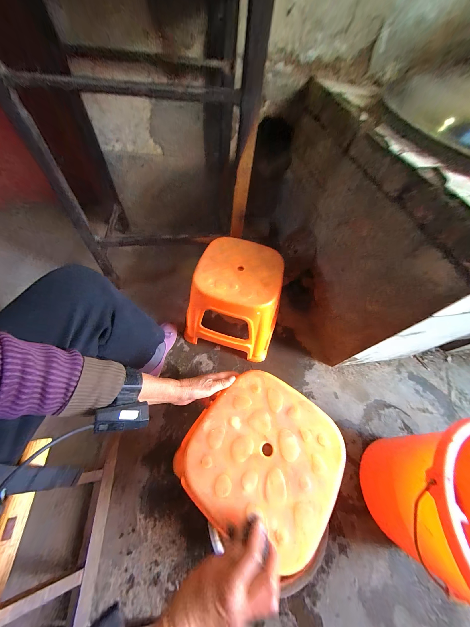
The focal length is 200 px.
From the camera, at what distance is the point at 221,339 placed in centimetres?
67.5

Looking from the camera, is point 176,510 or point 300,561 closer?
point 300,561

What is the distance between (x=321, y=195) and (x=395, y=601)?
1151 millimetres

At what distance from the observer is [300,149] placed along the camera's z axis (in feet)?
2.455

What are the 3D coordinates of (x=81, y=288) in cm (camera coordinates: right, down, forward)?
(-23.5, -3.8, 31.0)

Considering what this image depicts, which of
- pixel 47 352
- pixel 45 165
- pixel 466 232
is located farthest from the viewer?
pixel 45 165

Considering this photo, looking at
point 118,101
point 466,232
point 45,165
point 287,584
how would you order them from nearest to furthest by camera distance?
point 466,232 → point 287,584 → point 45,165 → point 118,101

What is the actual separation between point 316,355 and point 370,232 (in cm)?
45.4

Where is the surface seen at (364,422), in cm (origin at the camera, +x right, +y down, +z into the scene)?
(43.0, 36.1, 67.4)

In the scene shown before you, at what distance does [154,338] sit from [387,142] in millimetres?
715

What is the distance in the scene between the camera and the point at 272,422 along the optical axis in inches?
15.13

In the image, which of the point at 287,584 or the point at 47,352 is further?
the point at 287,584

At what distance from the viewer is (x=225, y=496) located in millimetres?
320

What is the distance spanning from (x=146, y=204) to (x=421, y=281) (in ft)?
3.611

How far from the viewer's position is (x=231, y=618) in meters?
0.220

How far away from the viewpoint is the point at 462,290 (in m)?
0.362

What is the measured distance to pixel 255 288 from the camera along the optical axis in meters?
0.561

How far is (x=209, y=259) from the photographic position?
0.597m

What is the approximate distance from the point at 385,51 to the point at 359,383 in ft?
3.508

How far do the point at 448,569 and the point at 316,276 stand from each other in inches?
29.37

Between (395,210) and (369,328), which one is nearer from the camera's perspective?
(395,210)

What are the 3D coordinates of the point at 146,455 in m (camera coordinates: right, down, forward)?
(-0.250, 0.403, 0.577)

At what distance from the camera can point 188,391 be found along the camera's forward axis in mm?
376
